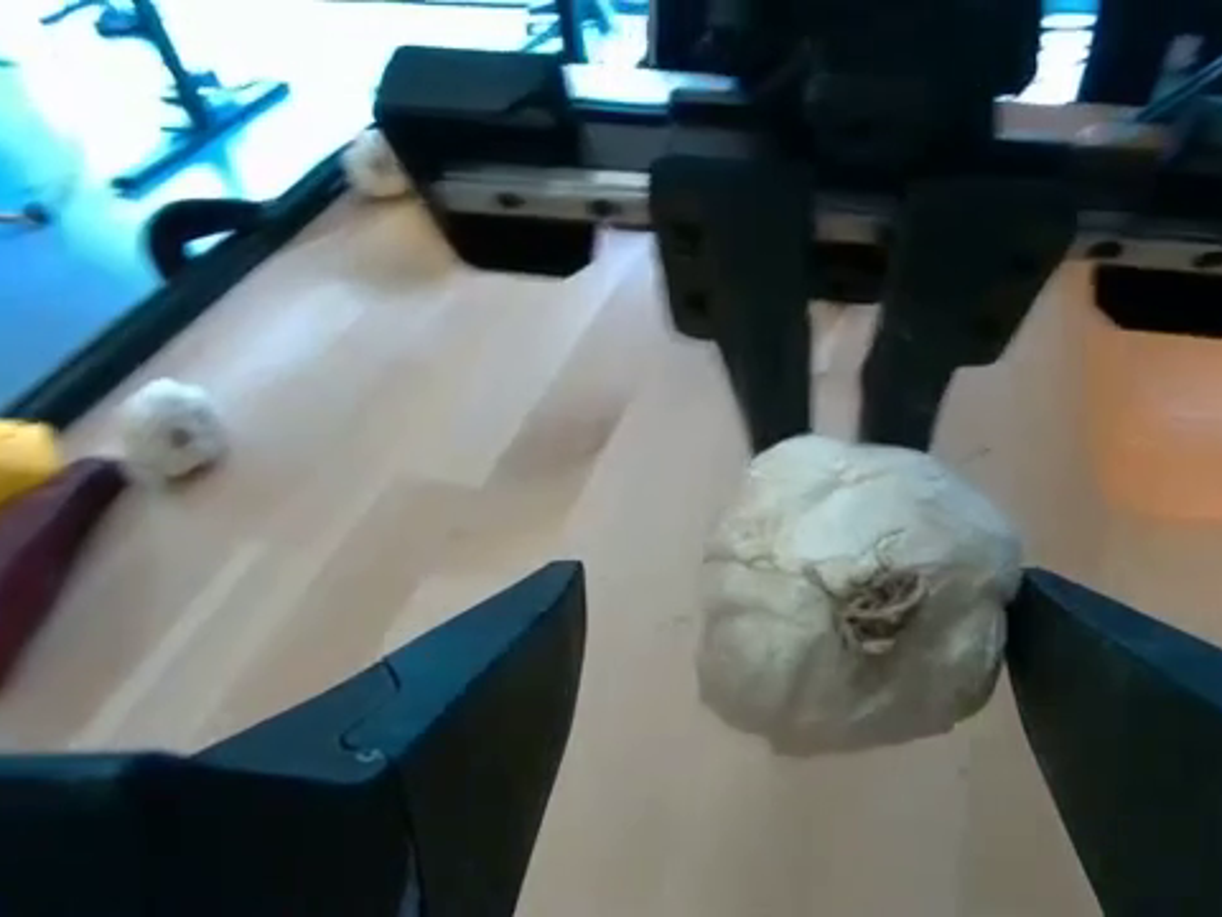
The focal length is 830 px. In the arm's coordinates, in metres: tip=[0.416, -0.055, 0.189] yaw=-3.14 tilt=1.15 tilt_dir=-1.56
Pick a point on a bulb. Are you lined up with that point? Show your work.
Bulb: at (859, 625)
Going straight down, the gripper lands at: (794, 610)
Gap right in the picture ~ 0.006 m
Gap up in the picture ~ -0.014 m
Picture right, in the arm's axes = (cos(yaw), sin(yaw)) = (cos(-3.14), sin(-3.14)) = (-1.000, -0.002)
Picture up, in the arm's axes = (-sin(yaw), cos(yaw)) = (0.002, -1.000)
Move = gap right * picture right + gap up * picture up = 0.006 * (-1.000, -0.002) + (-0.014) * (0.002, -1.000) = (-0.006, 0.014) m
Target = tip + move = (0.416, -0.055) + (-0.006, 0.014) = (0.410, -0.041) m
Length of the move = sqrt((-0.006)**2 + 0.014**2) = 0.015 m
Lined up (within 0.02 m)? 0.015 < 0.02, so yes
